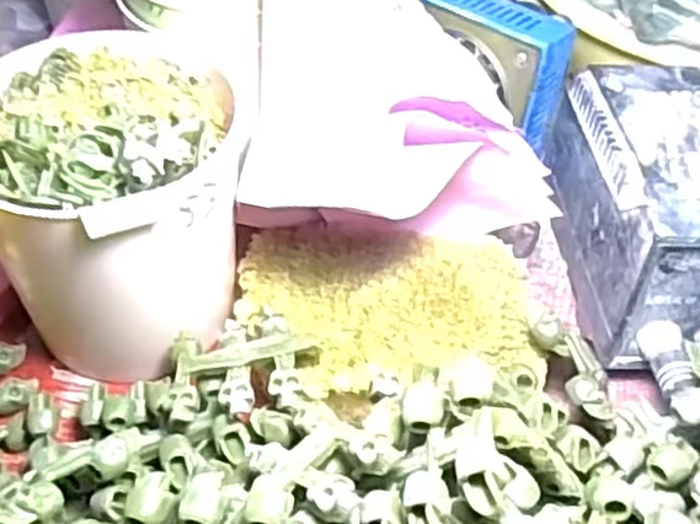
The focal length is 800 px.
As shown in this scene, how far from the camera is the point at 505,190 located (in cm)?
35.9

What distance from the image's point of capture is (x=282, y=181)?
0.332 meters

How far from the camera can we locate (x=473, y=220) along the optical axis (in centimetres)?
39.9

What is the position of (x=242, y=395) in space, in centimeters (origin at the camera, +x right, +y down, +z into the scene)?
(-4.2, 5.2, 31.4)

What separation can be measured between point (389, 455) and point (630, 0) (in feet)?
0.980

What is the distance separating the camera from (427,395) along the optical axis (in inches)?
10.61

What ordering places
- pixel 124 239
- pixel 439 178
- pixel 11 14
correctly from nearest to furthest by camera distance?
pixel 124 239, pixel 439 178, pixel 11 14

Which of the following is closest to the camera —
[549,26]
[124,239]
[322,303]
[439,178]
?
[124,239]

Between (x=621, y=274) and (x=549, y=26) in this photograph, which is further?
(x=549, y=26)

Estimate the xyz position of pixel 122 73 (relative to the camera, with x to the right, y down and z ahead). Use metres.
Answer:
(-0.094, -0.078, 0.326)

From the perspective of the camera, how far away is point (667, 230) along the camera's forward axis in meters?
0.326

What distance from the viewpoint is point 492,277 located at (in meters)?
0.376

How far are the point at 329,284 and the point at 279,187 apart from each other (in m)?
0.060

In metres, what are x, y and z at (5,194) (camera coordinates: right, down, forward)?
(-0.125, -0.024, 0.287)

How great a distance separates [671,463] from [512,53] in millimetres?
219

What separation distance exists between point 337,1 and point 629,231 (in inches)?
6.21

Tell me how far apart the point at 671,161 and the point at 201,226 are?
8.18 inches

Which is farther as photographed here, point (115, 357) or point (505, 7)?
point (505, 7)

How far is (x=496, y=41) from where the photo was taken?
1.359ft

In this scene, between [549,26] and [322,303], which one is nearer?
[322,303]

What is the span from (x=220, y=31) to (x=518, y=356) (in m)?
0.189

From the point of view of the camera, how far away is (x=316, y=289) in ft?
1.213

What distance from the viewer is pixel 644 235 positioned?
33.0cm
